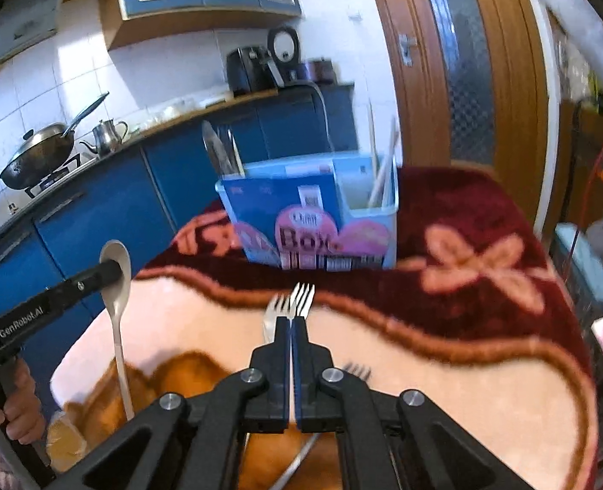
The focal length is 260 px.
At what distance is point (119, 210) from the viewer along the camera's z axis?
1.985ft

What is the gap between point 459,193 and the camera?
36.6cm

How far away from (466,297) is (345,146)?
1.390 meters

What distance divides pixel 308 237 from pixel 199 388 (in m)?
0.174

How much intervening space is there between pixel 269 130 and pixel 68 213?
78.0cm

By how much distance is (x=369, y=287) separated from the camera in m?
0.245

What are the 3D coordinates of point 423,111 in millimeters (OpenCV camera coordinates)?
(661, -721, 1166)

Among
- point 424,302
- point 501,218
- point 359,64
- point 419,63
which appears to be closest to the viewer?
point 424,302

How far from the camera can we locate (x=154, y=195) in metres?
0.681

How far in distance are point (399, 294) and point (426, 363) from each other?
76 millimetres

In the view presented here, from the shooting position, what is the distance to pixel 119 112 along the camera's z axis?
868mm

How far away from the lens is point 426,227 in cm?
31.2

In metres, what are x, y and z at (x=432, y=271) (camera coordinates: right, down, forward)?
(0.134, 0.026, 0.243)

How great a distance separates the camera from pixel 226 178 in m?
0.255

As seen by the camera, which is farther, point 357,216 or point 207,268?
point 207,268

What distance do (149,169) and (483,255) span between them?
799 mm

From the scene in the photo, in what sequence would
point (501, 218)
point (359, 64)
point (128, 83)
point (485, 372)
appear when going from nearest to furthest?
point (485, 372) < point (501, 218) < point (128, 83) < point (359, 64)

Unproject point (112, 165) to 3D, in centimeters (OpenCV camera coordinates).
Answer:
(-51.1, -22.6, 55.4)

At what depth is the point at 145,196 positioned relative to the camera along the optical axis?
66.0 centimetres

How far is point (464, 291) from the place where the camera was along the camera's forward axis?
0.212 m

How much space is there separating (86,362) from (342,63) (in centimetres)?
170.3

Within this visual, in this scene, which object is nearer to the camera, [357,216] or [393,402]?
[393,402]

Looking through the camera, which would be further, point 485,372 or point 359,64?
point 359,64
